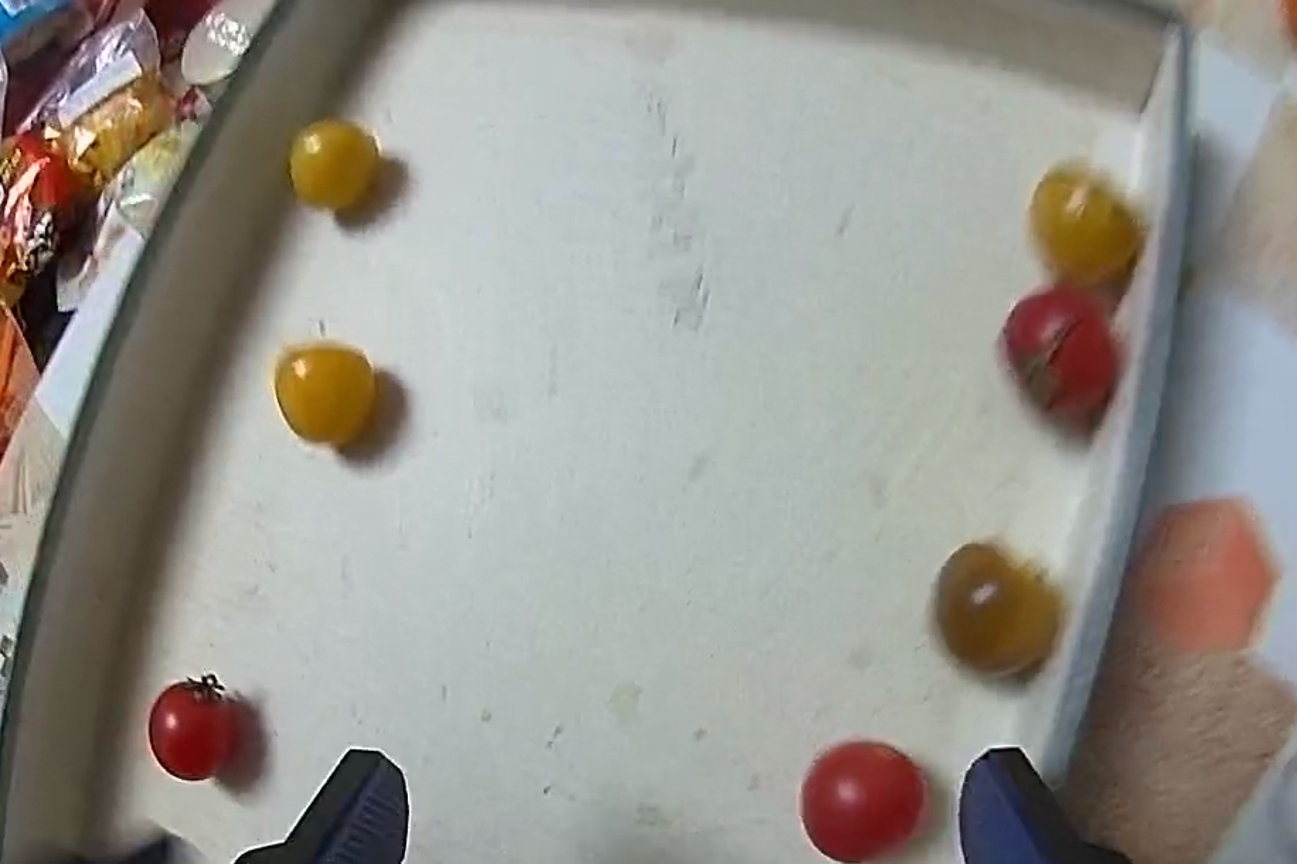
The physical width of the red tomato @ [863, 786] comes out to 0.8 inches.
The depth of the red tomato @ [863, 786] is 5.5 inches.
